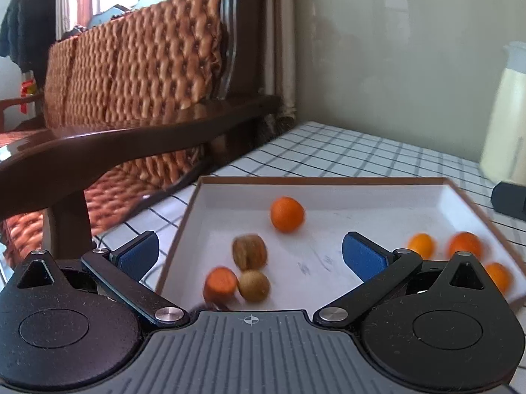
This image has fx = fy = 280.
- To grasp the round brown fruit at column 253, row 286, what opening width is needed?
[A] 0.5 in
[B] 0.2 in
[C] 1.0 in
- [C]
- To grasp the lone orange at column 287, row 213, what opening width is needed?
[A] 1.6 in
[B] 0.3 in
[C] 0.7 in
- [A]
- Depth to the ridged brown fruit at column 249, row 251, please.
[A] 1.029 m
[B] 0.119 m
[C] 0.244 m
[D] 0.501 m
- [C]
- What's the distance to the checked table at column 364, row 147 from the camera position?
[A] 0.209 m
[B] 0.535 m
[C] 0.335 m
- [B]
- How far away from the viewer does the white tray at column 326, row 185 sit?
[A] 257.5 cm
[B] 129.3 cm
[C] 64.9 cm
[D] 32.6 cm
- [D]
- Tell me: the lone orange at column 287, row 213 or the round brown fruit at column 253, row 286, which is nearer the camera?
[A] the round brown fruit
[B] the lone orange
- [A]
